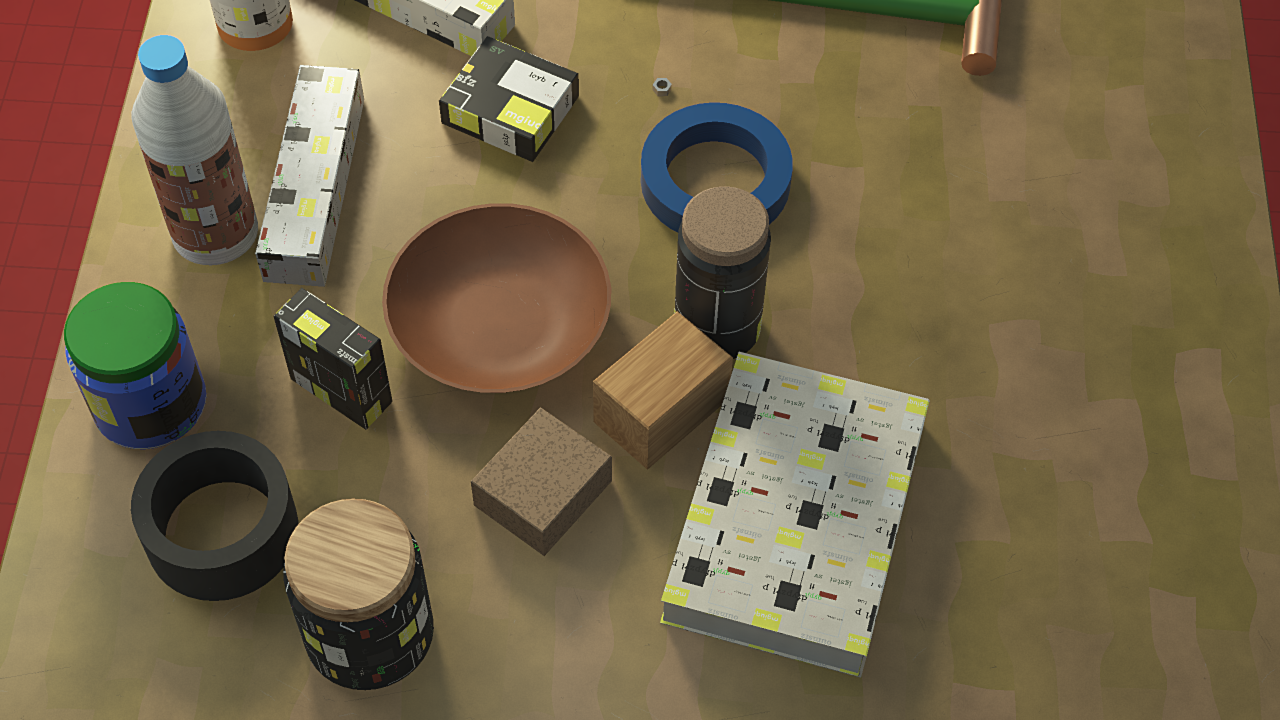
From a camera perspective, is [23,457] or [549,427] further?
[23,457]

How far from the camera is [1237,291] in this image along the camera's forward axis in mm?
1408

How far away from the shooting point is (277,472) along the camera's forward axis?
49.81 inches

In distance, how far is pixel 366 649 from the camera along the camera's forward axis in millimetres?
1177

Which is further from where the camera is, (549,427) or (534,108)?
(534,108)

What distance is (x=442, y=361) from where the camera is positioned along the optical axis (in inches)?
53.42

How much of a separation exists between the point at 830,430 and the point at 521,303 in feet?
0.816

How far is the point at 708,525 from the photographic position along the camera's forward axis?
4.142ft

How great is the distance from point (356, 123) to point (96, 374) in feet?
1.059

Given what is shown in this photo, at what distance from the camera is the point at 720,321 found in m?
1.321

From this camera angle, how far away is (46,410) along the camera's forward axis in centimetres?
134.4

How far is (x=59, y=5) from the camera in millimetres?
2391

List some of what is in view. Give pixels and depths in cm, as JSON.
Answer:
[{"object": "box", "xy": [310, 176], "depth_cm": 140.9}]

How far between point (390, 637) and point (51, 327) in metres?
1.103

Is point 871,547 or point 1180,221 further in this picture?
point 1180,221

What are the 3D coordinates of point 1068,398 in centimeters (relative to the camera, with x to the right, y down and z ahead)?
(30.2, 2.7, 135.8)

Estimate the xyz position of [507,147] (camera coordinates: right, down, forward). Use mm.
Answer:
(-101, -162, 1465)

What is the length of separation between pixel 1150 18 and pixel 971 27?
15.6 cm
